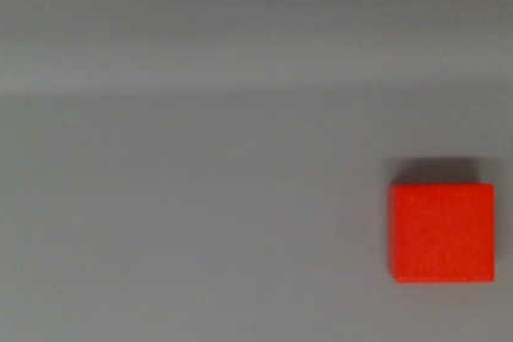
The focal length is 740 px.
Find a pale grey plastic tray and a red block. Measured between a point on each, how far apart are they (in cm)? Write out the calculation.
Pale grey plastic tray: at (167, 93), depth ≈ 34.9 cm
Red block: at (443, 223), depth ≈ 33.3 cm
Gap across the image ≈ 14.0 cm
Depth gap = 34.9 - 33.3 = 1.6 cm
Total distance = √(gap across the image² + depth gap²) = √(14.0² + 1.6²) = 14.1 cm
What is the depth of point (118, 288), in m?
0.349
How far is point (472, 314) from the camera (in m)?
0.355
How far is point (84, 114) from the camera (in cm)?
34.8
